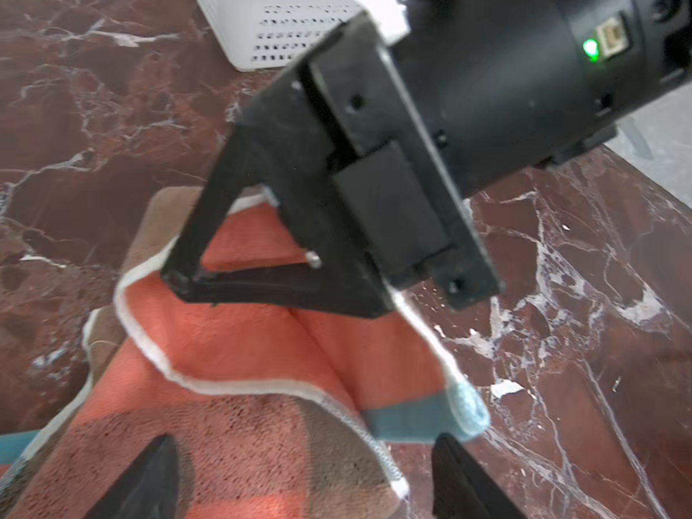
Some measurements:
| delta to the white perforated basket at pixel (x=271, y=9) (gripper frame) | 3 centimeters left, 10 centimeters up, 33 centimeters forward. |
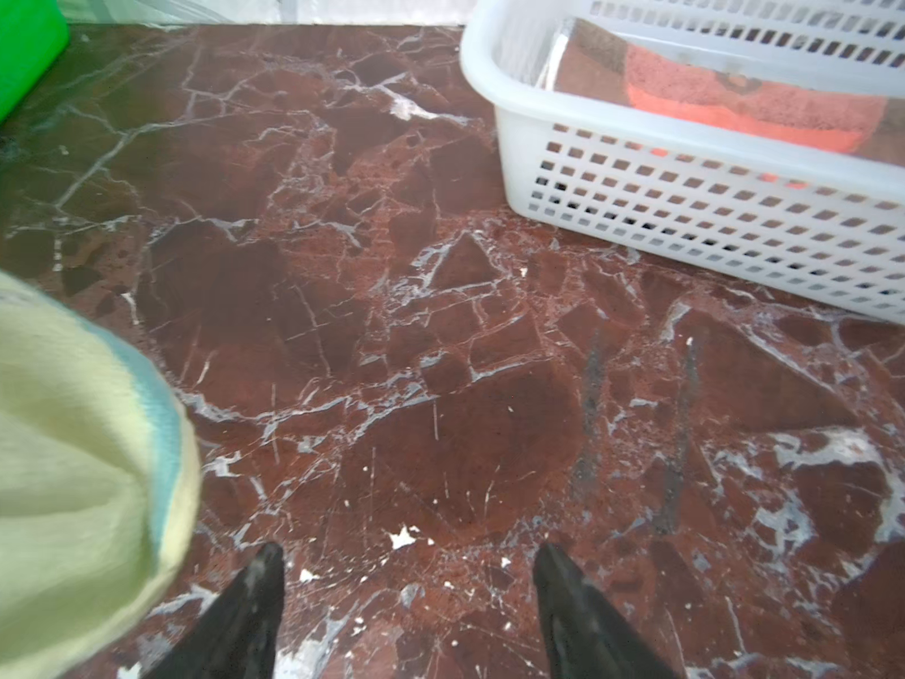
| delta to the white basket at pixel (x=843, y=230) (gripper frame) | 19 centimeters right, 5 centimeters up, 11 centimeters forward. |
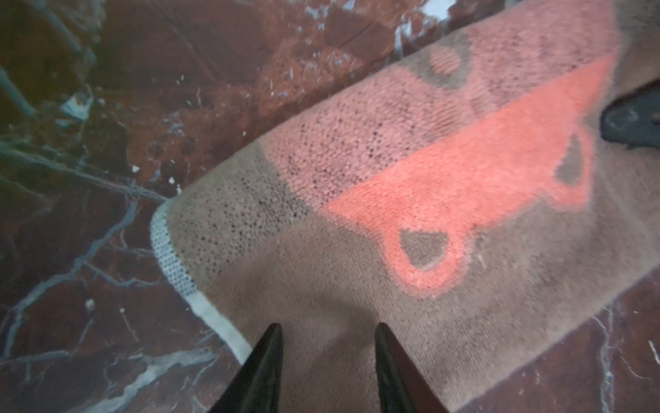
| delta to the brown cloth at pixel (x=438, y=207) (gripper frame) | 5 centimeters right, 4 centimeters up, 3 centimeters forward. |
